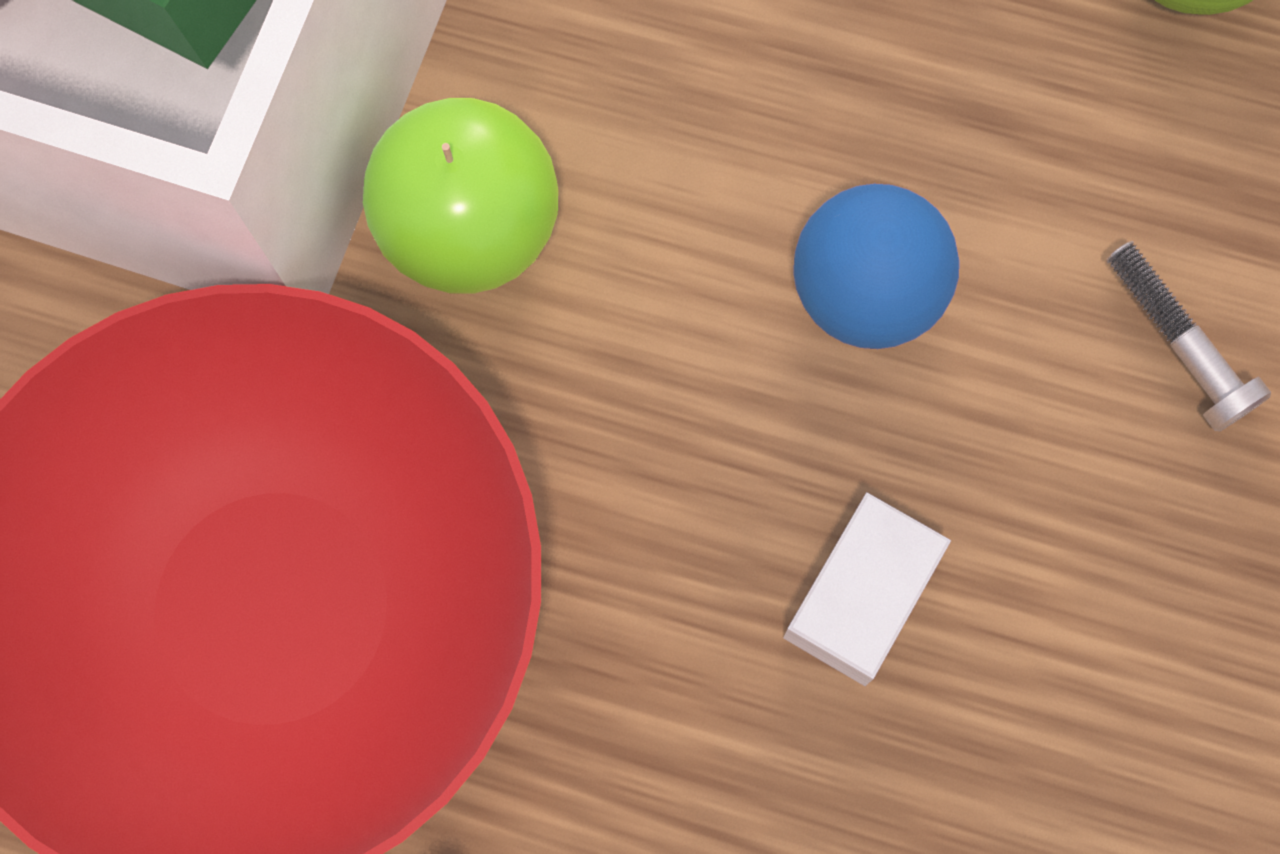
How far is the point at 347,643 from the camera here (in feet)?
1.857

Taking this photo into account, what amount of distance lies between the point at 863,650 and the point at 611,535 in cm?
9.8

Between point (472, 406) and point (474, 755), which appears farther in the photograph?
point (472, 406)

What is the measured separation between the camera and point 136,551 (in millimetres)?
574

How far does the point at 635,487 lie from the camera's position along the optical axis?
58.2 centimetres

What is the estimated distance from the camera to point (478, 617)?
0.549 meters

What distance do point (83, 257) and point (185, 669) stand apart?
0.523ft

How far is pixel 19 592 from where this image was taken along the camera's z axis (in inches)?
21.61

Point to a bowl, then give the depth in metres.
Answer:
(253, 580), 0.572 metres

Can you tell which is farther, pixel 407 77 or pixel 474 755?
pixel 407 77

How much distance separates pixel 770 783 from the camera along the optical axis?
21.86 inches

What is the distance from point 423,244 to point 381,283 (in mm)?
56

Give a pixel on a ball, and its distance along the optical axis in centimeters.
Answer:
(876,266), 54.4 centimeters

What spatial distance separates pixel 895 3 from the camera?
0.629m

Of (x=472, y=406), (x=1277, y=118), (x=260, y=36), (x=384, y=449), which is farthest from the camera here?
(x=1277, y=118)

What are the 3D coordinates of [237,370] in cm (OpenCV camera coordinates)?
(-13.8, -1.9, 56.7)

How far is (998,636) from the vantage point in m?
0.566

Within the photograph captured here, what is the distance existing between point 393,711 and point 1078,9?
0.362m

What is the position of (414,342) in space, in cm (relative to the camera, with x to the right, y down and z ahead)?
(-7.3, -2.7, 53.5)
